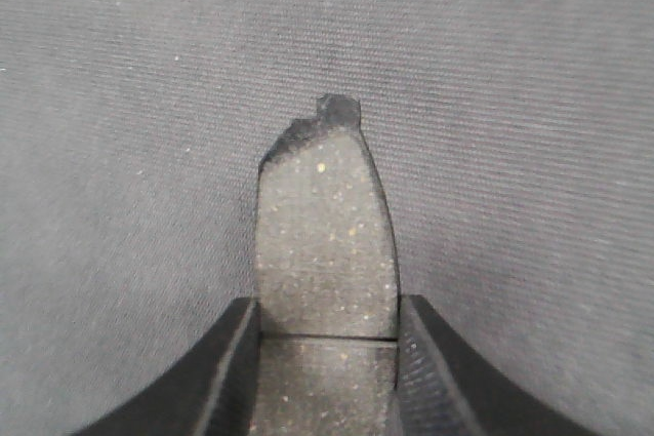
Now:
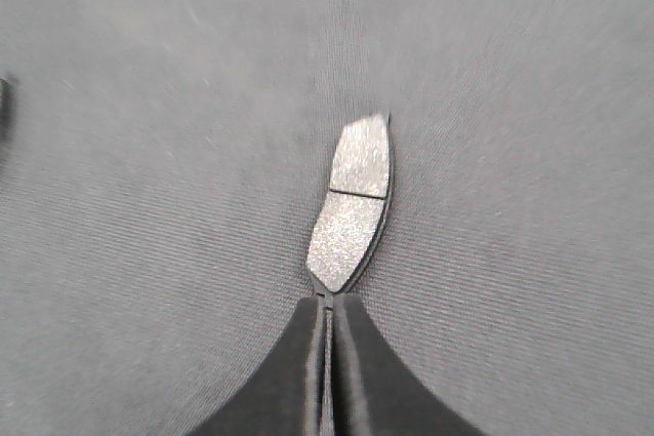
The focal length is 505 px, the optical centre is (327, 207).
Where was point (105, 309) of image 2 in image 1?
[82, 391]
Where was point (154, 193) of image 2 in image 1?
[122, 226]
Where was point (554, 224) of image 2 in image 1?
out of view
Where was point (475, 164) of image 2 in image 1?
[630, 185]
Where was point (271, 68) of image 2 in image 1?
[268, 11]
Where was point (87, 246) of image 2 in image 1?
[49, 302]
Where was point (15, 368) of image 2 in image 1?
out of view
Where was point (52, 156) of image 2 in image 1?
out of view
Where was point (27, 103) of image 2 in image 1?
out of view
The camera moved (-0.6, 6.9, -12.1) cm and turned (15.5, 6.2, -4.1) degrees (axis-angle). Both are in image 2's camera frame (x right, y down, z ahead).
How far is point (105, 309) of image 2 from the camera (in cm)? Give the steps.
Match in image 1: (82, 391)
Lens distortion: small
Corrected for the turn = (82, 391) rotated by (-15.5, -6.2, 4.1) degrees = (-57, 562)
Parallax in y = 562 - 309 = 253 px
Pixels from centre = 562 - 207 = 355 px
Depth = (focal length * move down - pixels from centre * move ahead) / parallax = (505 * 6.9 - 355 * (-12.1)) / 253 = (3484.5 - (-4295.5)) / 253 = 7780 / 253 = 30.8 cm
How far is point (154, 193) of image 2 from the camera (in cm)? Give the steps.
Match in image 1: (122, 226)
Lens distortion: small
Corrected for the turn = (122, 226) rotated by (-15.5, -6.2, 4.1) degrees = (37, 354)
Parallax in y = 354 - 193 = 161 px
Pixels from centre = 354 - 207 = 147 px
Depth = (focal length * move down - pixels from centre * move ahead) / parallax = (505 * 6.9 - 147 * (-12.1)) / 161 = (3484.5 - (-1778.7)) / 161 = 5263.2 / 161 = 32.7 cm
